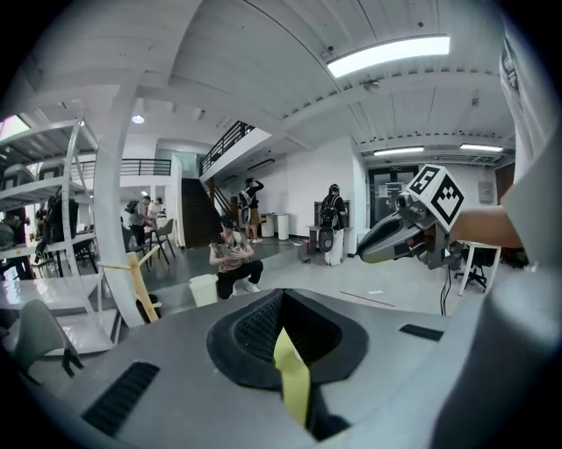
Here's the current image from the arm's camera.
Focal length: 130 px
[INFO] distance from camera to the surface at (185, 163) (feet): 20
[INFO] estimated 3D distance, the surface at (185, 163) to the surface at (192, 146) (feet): 3
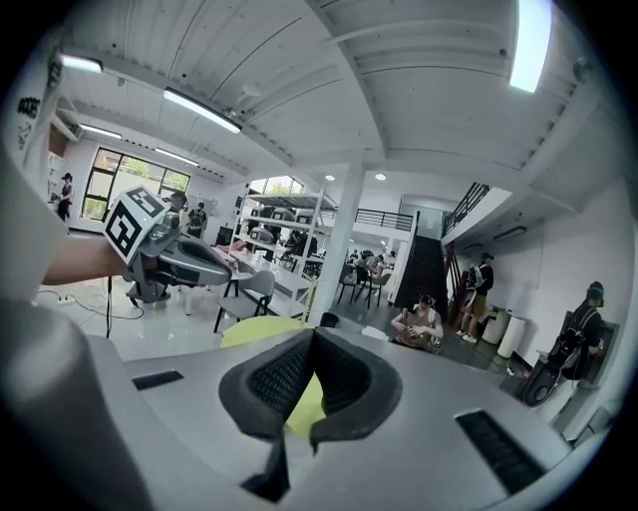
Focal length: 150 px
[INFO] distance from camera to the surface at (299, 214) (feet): 8
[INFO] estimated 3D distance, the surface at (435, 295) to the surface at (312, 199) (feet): 13
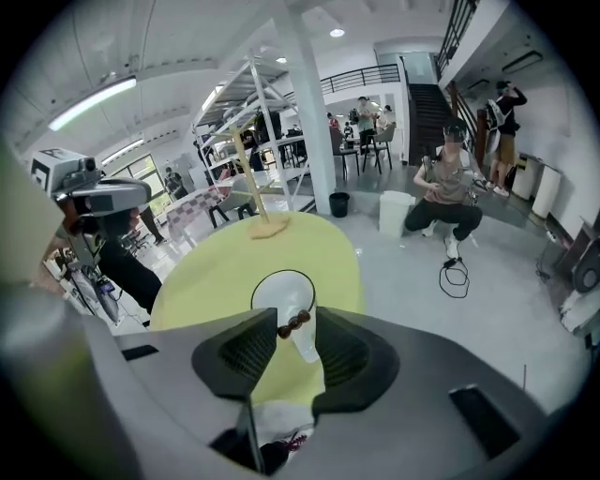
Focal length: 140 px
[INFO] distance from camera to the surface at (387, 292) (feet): 3
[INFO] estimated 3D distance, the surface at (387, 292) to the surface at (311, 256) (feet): 3
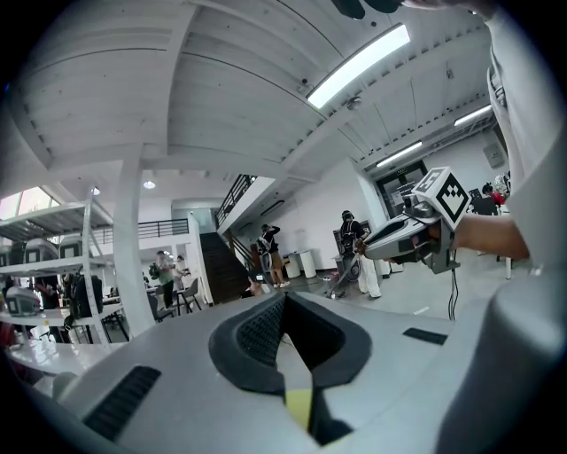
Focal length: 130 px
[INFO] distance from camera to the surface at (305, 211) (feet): 12
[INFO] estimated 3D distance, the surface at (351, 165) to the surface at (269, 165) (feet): 6
